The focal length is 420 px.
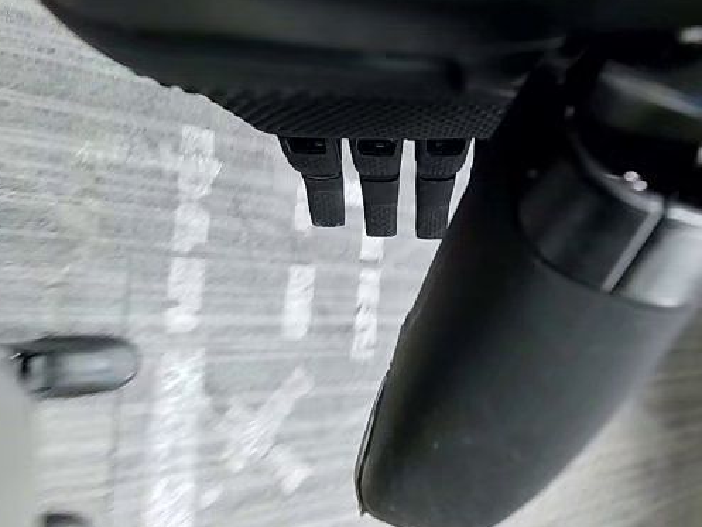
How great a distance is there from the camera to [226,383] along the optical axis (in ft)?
2.043

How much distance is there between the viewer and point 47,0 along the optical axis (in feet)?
0.170

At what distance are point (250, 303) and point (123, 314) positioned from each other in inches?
6.07

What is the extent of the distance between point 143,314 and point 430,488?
0.580 m

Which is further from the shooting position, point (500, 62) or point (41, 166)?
point (41, 166)

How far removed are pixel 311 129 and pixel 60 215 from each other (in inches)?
21.47

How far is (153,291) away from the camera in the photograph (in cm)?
57.8

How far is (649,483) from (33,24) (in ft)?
5.093

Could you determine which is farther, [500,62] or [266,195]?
[266,195]

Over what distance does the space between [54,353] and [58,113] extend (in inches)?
10.74

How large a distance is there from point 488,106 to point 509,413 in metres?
0.048

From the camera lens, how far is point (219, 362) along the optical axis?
0.620 m

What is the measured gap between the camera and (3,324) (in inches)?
19.79

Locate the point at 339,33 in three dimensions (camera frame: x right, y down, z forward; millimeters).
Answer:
(-1, -26, 47)

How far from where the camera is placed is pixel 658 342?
0.167 ft

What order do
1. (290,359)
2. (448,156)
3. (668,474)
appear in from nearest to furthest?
(448,156)
(290,359)
(668,474)

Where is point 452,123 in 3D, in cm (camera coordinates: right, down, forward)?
(1.9, -2.7, 7.8)

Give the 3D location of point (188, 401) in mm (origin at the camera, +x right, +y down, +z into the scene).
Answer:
(-214, 185, 602)

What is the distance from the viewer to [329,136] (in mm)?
92

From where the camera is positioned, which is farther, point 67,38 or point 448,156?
point 67,38

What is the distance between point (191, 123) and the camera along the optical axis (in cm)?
59.1

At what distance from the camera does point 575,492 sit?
928mm

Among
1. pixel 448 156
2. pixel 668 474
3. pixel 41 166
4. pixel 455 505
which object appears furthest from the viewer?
pixel 668 474
